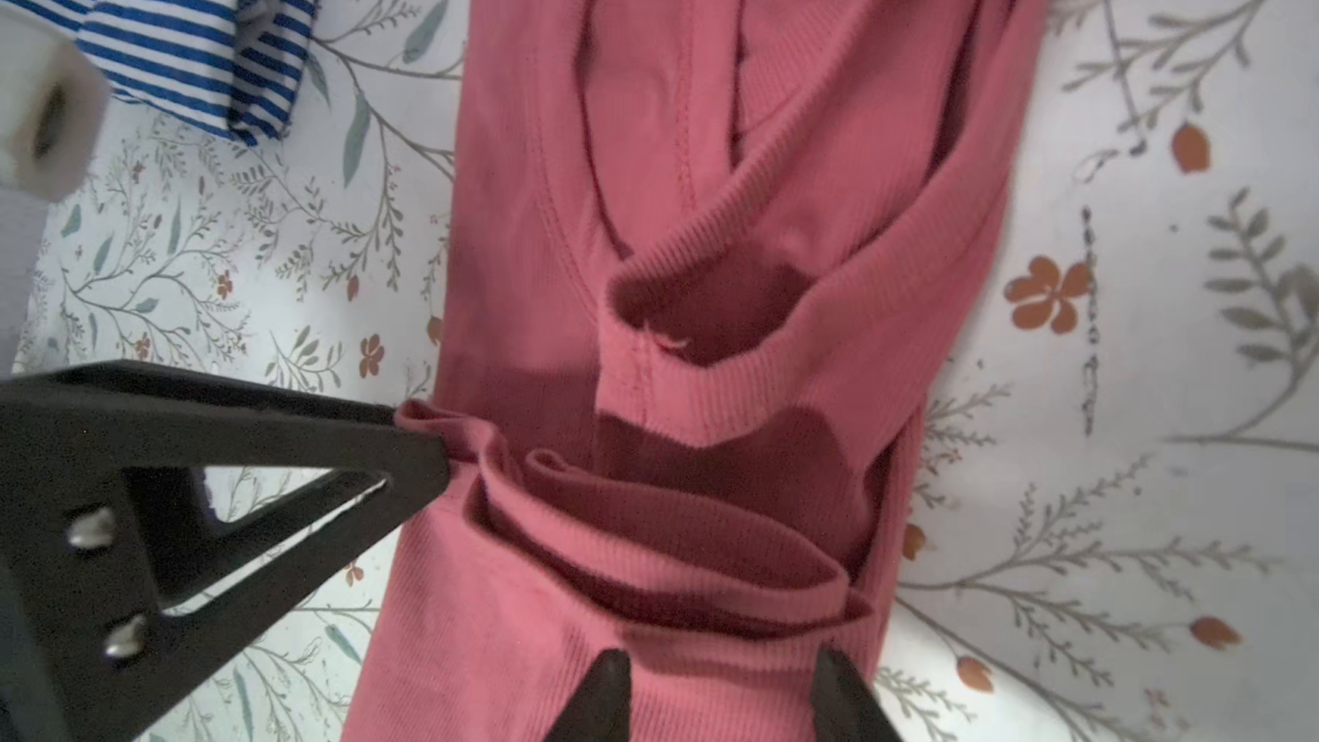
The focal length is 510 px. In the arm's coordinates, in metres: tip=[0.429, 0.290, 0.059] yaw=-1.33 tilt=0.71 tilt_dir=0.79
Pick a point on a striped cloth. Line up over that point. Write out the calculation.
Striped cloth: at (164, 12)
Going straight down, the gripper lands at: (746, 662)
Error right in the picture ~ -0.278 m
Error up in the picture ~ 0.226 m
Picture right, in the arm's axes = (cos(yaw), sin(yaw)) = (cos(-1.33), sin(-1.33)) = (0.238, -0.971)
Picture up, in the arm's axes = (-sin(yaw), cos(yaw)) = (0.971, 0.238)
Move = error right * picture right + error up * picture up = -0.278 * (0.238, -0.971) + 0.226 * (0.971, 0.238) = (0.153, 0.324) m
Goal = tip + move = (0.429, 0.290) + (0.153, 0.324) = (0.582, 0.614) m
Distance to move = sqrt(0.153**2 + 0.324**2) = 0.358 m
Already lined up (within 0.02 m)? 0.358 >= 0.02, so no
